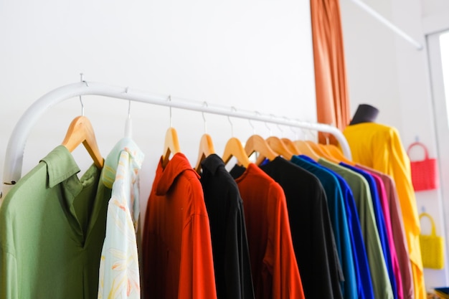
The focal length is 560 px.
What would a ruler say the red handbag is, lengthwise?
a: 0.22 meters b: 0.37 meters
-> a
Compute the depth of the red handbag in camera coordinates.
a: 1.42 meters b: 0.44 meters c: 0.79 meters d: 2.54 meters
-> d
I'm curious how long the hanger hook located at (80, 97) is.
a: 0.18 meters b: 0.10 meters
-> b
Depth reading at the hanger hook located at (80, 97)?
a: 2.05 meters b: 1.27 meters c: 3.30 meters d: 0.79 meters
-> b
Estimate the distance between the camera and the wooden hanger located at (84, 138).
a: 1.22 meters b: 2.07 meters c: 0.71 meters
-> a
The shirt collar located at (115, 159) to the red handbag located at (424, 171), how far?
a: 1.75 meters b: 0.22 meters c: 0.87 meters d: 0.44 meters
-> a
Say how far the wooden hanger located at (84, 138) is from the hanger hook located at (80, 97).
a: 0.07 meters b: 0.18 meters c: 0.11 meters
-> c
